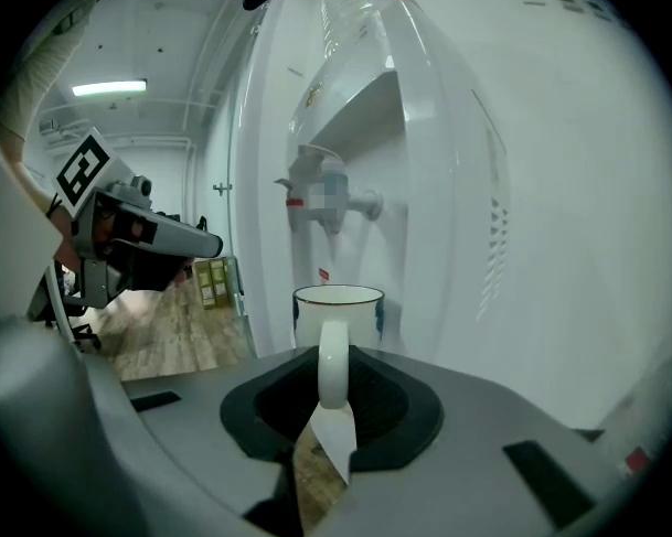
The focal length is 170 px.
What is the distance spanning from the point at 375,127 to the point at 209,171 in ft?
10.435

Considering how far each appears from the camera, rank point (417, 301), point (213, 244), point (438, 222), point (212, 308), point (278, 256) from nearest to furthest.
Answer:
point (438, 222) → point (417, 301) → point (213, 244) → point (278, 256) → point (212, 308)

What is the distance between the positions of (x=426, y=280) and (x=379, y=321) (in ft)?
0.162

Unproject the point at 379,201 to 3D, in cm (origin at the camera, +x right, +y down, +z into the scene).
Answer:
(4.0, -6.2, 14.4)

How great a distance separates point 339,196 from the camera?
0.413ft

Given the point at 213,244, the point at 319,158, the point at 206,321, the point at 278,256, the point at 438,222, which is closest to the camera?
the point at 438,222

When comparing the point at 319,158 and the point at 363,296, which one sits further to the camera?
the point at 319,158

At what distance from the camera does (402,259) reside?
13.2 cm

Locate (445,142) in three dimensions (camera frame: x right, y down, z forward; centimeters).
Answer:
(5.5, -6.2, 6.2)

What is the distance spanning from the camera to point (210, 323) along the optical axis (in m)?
1.100

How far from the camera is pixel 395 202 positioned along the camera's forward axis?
13.1cm

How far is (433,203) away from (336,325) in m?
0.093

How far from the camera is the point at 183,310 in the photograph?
1259 millimetres

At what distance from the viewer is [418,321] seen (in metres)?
0.098

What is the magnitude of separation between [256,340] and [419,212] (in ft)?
2.396

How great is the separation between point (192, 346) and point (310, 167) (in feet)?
4.115

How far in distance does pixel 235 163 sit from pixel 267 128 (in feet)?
0.613

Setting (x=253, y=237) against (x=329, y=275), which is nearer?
(x=329, y=275)

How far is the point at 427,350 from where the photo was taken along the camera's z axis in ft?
0.307

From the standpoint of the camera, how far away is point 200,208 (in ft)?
9.310

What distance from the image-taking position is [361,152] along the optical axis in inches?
5.95

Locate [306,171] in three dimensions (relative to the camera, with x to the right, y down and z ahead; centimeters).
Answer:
(-5.0, -16.4, 25.4)

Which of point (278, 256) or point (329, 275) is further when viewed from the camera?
point (278, 256)
